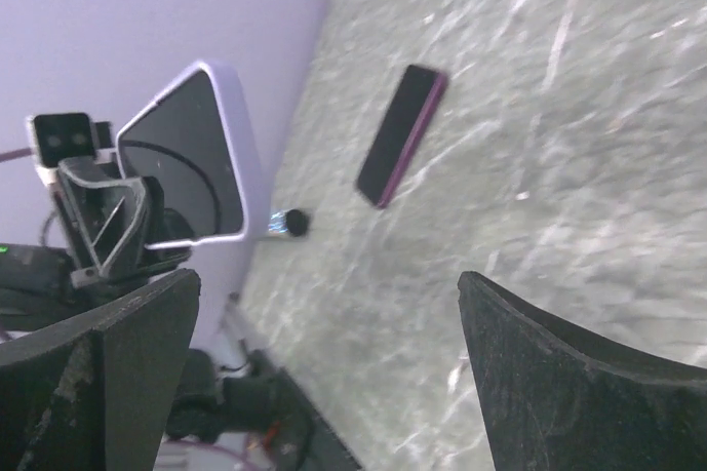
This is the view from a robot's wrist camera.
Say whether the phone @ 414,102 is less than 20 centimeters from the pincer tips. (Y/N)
N.
